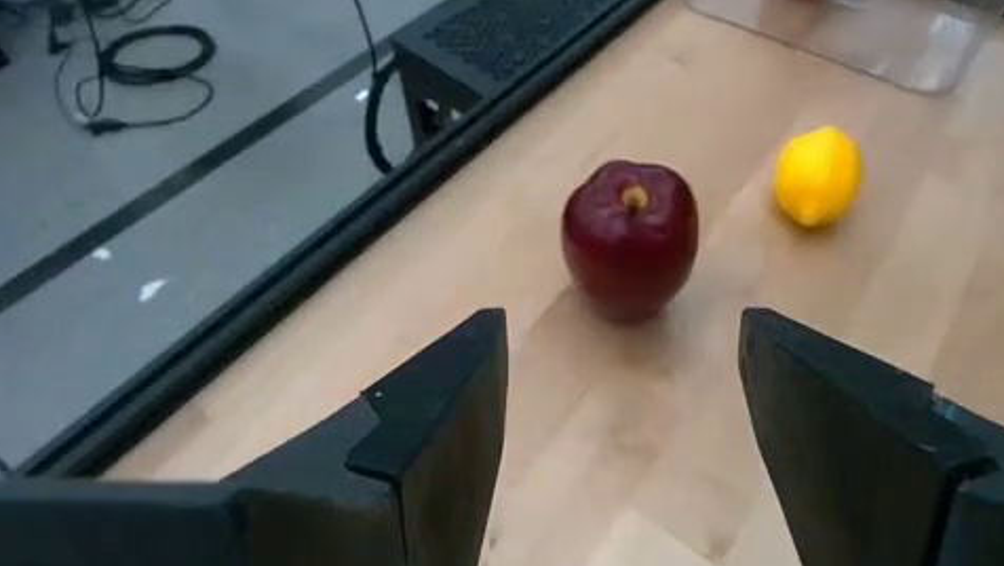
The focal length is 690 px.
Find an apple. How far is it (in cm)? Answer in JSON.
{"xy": [629, 237], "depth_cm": 32.2}
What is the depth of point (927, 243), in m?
0.415
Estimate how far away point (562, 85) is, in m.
0.515
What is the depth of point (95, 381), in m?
1.290
